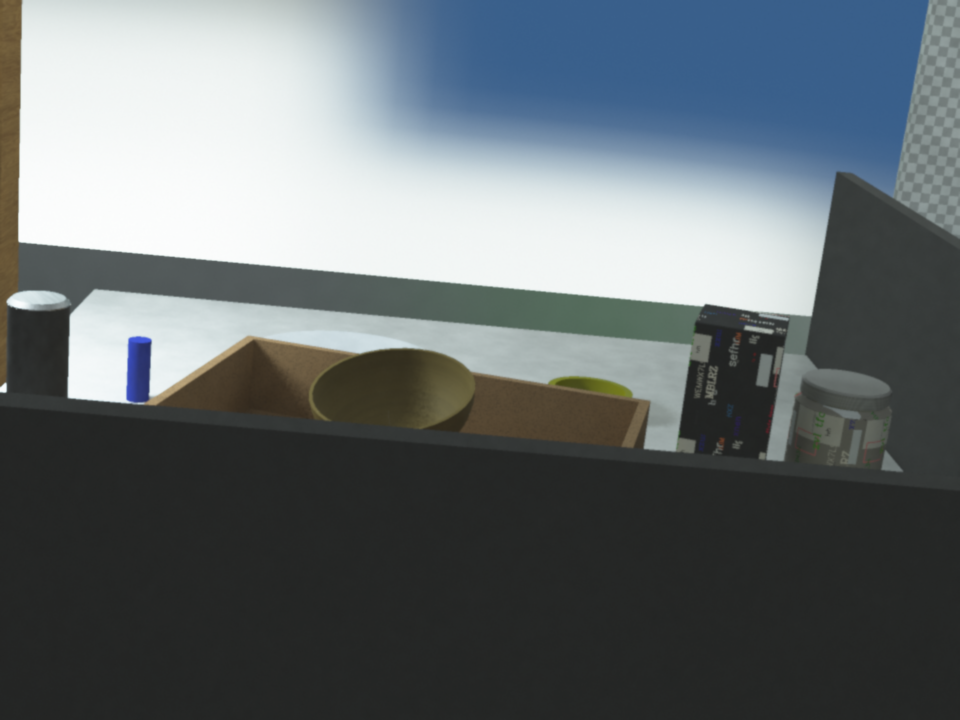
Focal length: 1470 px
What's the camera's distance to the can at column 38, row 343?
~127 centimeters
So how far away from us is the cylinder at column 138, row 369 in this picture?
~144 centimeters
How much is the distance from point column 795, row 466 to the bowl at column 395, row 390?
~69 centimeters
What's the depth to point column 588, row 475?
~70 centimeters
the camera and the bowl at column 395, row 390 more than 300 centimeters apart?
No
Please compare point column 693, row 371 and point column 795, row 466 and say which is nearer to the camera.
Point column 795, row 466
Is point column 192, row 359 nearer to the camera than point column 603, row 425, or the other way round?
Point column 603, row 425
